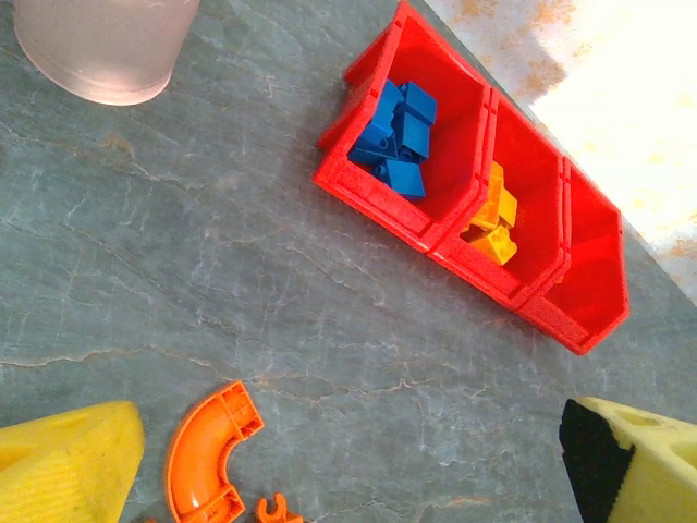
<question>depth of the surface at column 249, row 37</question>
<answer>I'd estimate 36.2 centimetres.</answer>
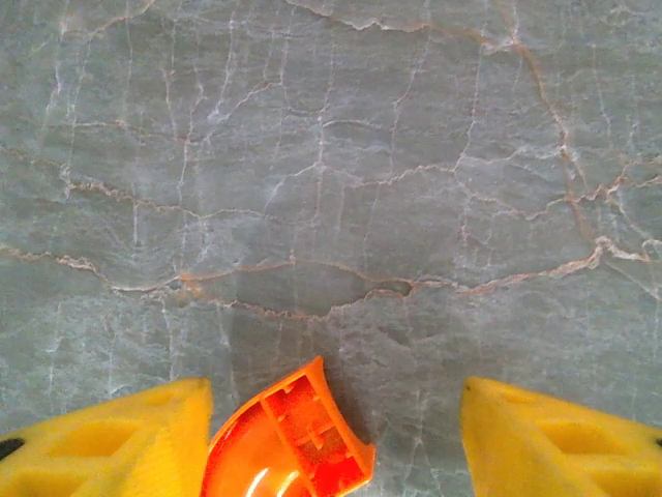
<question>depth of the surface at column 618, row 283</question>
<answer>I'd estimate 11.1 centimetres.</answer>
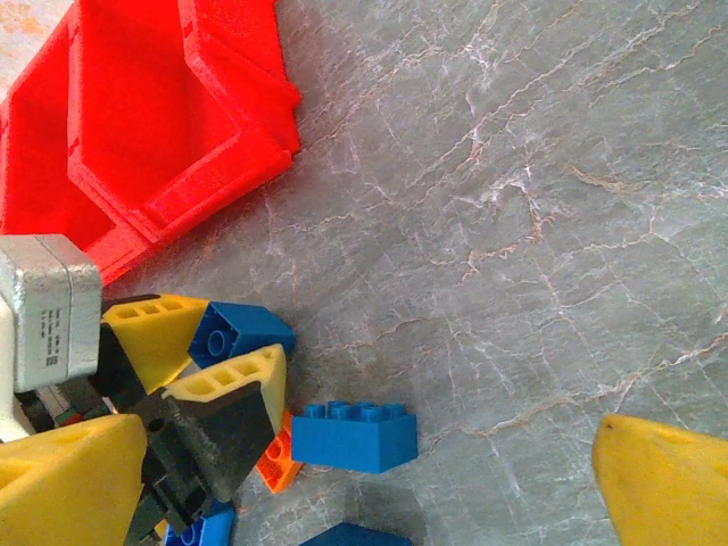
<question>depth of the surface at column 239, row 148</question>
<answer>I'd estimate 23.3 centimetres.</answer>
